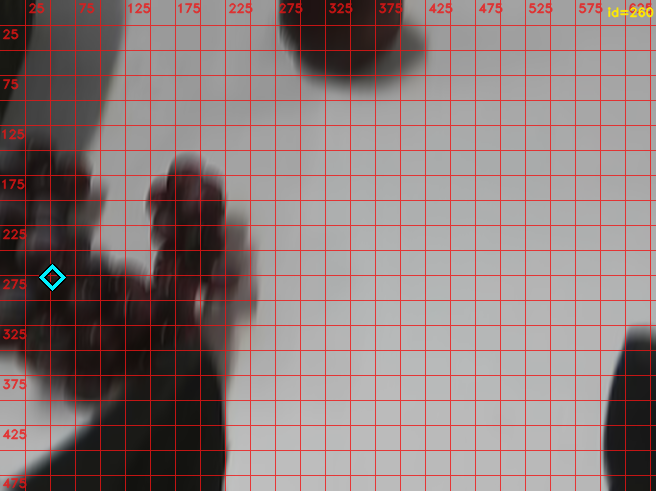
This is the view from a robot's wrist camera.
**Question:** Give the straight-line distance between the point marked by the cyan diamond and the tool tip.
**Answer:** 25.1 centimeters.

